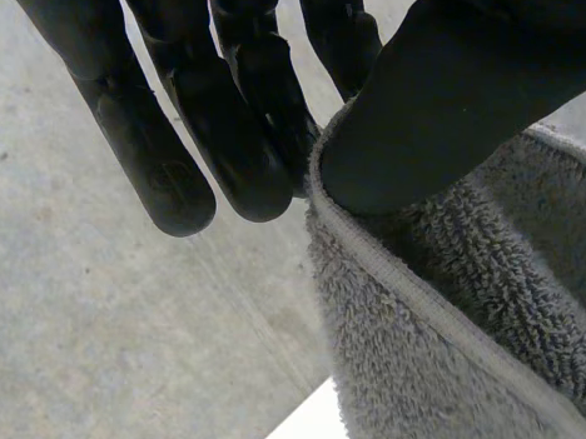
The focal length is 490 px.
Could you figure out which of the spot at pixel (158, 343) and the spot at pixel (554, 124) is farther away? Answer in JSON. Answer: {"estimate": "spot at pixel (554, 124)"}
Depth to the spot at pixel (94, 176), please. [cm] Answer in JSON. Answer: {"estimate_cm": 64.5}
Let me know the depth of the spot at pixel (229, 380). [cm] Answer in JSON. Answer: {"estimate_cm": 65.9}
